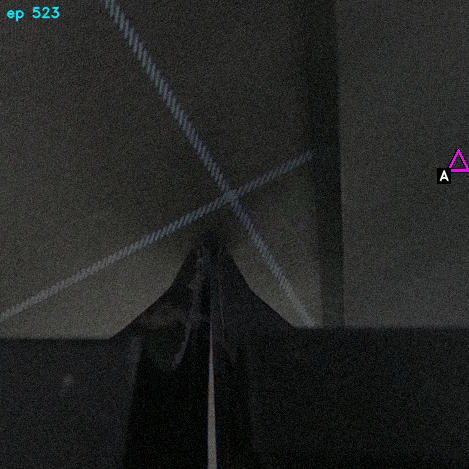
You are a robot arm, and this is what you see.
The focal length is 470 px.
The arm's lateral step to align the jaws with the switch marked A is 6.3cm to the right.
